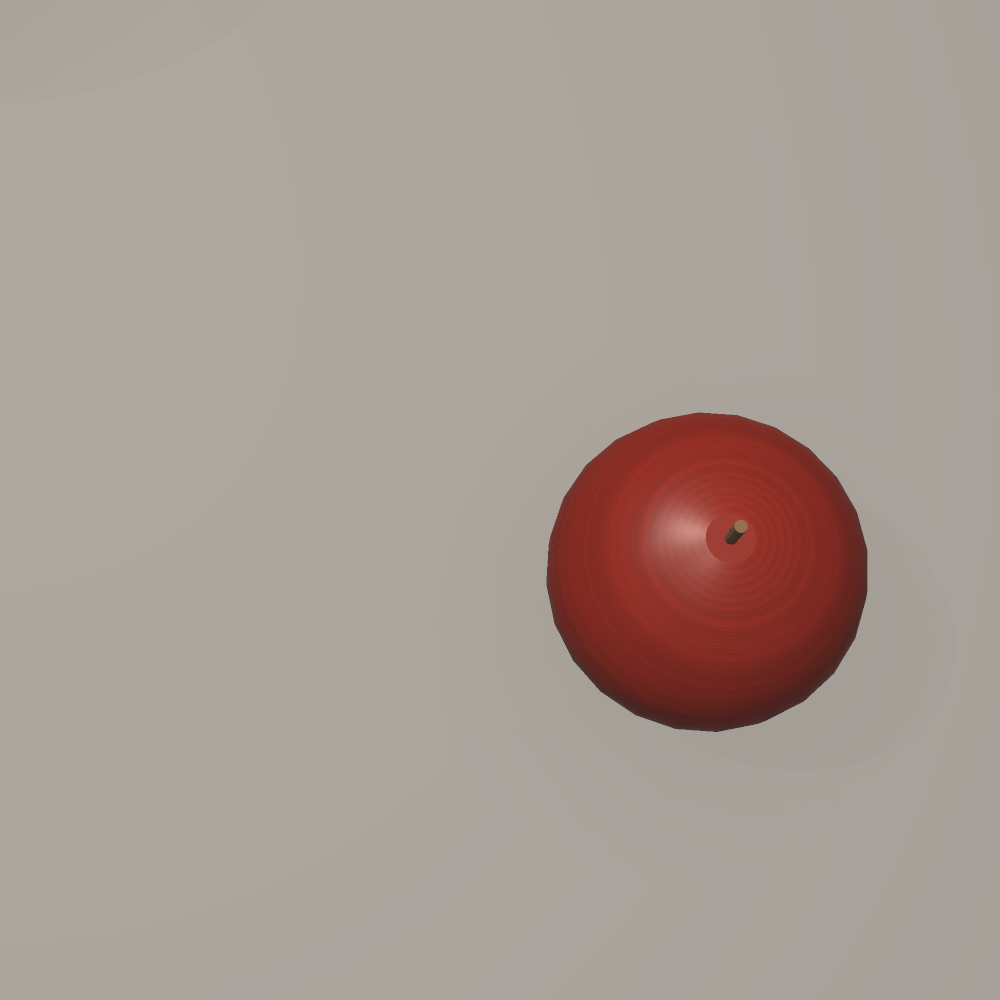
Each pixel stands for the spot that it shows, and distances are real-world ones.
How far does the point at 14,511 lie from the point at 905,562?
22.1 cm

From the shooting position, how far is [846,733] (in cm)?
30.3

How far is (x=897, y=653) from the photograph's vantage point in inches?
12.11

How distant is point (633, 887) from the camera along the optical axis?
0.29m

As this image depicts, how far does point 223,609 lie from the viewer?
309 millimetres

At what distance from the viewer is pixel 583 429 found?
321 millimetres

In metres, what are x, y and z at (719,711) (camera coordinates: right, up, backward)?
(0.045, -0.043, -0.258)

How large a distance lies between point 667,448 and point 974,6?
0.18 meters

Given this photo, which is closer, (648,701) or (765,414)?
(648,701)

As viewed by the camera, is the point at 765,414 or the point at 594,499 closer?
the point at 594,499

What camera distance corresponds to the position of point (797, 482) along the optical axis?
256 millimetres

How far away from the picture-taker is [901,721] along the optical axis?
0.995 feet

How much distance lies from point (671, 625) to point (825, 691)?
0.245 ft

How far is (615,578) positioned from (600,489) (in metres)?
0.02

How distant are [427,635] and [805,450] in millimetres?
101

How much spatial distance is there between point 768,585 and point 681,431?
38 millimetres

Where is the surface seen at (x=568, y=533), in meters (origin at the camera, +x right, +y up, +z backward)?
(0.014, -0.007, -0.266)

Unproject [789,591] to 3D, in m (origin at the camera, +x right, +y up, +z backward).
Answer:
(0.057, -0.018, -0.248)

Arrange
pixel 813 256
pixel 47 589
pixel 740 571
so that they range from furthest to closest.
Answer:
pixel 813 256
pixel 47 589
pixel 740 571

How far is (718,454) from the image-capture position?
10.12 inches

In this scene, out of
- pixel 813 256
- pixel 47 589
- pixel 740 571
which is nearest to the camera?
pixel 740 571

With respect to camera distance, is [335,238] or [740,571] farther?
[335,238]

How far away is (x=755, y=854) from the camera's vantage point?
295 mm
